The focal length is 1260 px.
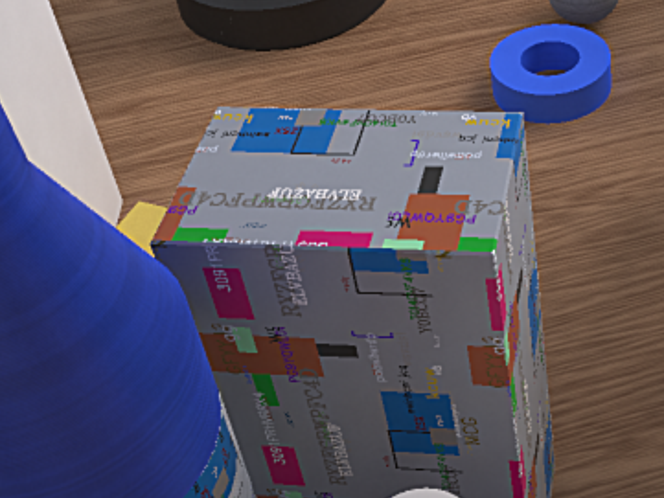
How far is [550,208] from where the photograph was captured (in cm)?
60.2

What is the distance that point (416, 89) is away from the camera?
0.690 m

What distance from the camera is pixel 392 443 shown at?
1.318 ft

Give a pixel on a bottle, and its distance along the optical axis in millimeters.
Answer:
(17, 318), 286 millimeters

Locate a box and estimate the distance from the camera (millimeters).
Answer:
(372, 324), 364 millimeters

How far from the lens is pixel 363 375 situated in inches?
15.01

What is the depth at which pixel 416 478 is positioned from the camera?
412 mm
